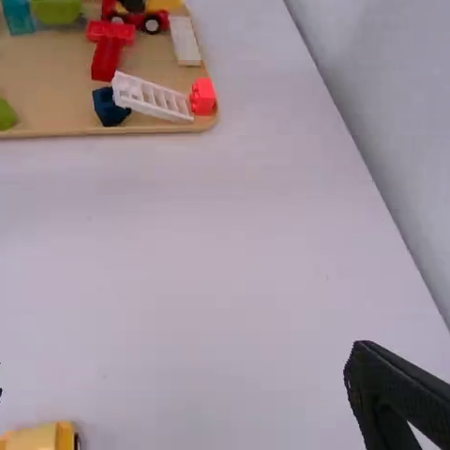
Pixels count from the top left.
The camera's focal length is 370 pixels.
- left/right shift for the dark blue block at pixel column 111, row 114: 7 cm to the left.
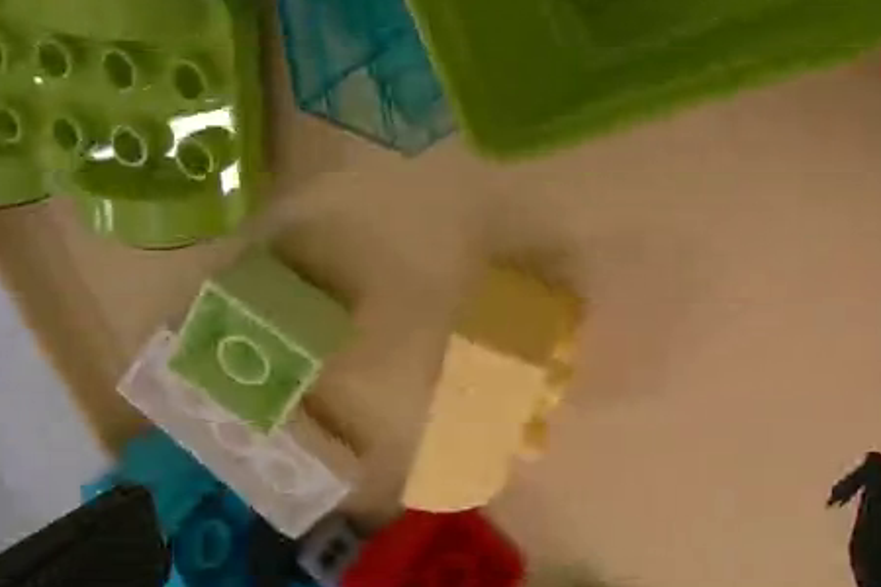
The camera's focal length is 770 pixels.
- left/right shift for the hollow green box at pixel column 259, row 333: 6 cm to the left.
